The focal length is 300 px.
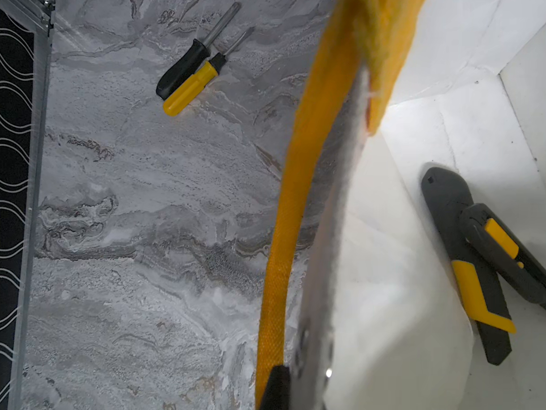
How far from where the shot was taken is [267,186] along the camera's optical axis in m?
0.322

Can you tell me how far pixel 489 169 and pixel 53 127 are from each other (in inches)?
20.23

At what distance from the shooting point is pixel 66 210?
1.266 ft

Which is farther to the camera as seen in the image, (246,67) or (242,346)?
(246,67)

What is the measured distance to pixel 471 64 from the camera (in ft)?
0.792

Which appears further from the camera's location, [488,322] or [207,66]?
[207,66]

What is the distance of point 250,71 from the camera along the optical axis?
0.359m

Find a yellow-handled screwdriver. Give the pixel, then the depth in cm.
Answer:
(189,91), 36.1 cm

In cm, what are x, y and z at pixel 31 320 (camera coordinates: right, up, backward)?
(-27.7, -12.6, -36.6)

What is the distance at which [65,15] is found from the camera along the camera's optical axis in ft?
1.508

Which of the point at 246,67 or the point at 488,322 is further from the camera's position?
the point at 246,67

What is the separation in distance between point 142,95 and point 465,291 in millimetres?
403

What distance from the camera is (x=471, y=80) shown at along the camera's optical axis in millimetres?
267

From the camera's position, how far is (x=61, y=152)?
409mm

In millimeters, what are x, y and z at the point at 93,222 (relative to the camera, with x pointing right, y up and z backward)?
(-208, -20, -371)

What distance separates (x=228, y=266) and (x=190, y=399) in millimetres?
124

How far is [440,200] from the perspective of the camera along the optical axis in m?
0.250

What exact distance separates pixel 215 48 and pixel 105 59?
156 mm

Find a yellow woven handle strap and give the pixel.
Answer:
(289, 221)
